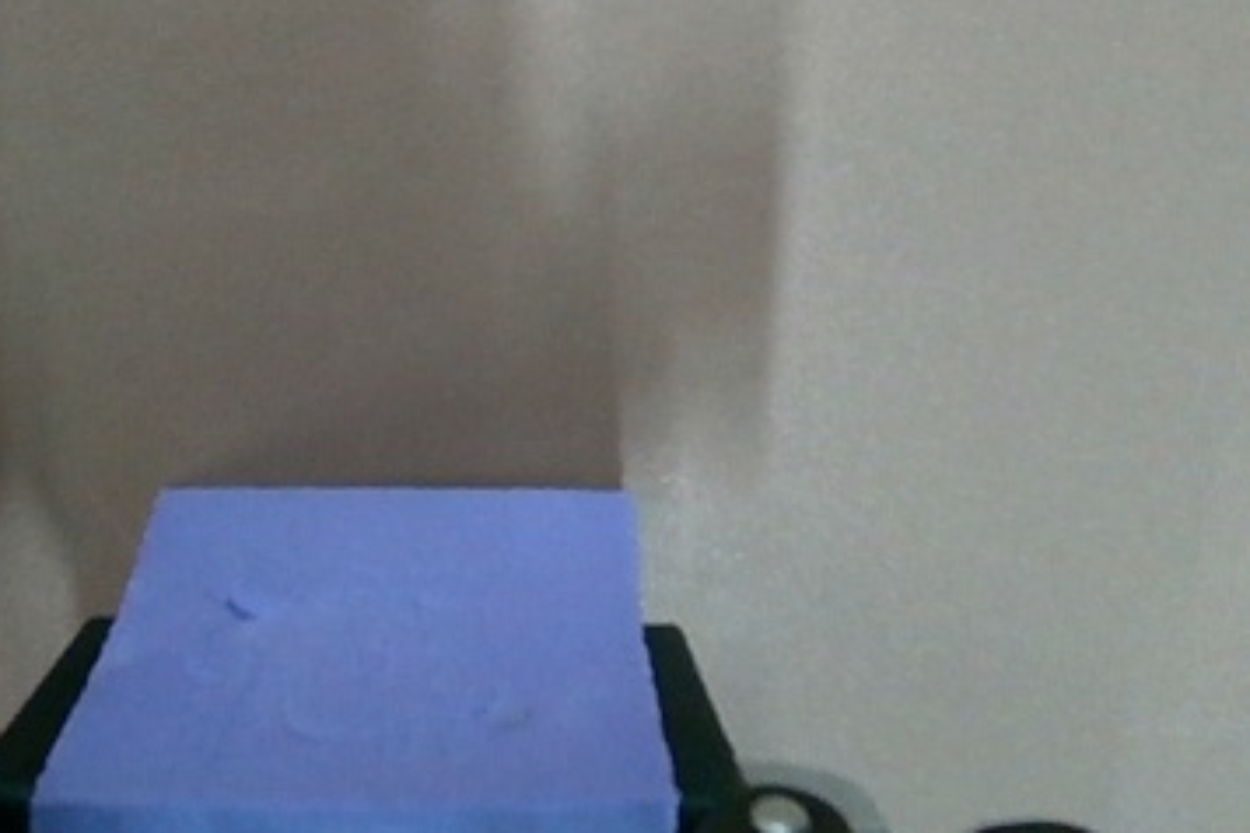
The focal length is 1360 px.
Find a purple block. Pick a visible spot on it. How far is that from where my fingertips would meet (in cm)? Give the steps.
Where the fingertips would meet: pixel (380, 737), depth ~ 16.4 cm
Purple block: pixel (358, 789), depth ~ 11.8 cm
Ahead = object depth - fingertip depth = 11.8 - 16.4 = -4.6 cm
Right of the fingertips ~ 0.1 cm
Down from the fingertips ~ -1.3 cm
Straight-line distance = sqrt(ahead**2 + right**2 + down**2) = sqrt((-4.6)**2 + 0.1**2 + (-1.3)**2) = 4.8 cm
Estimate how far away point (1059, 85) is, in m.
0.163
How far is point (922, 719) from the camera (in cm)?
18.4
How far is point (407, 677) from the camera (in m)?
0.133
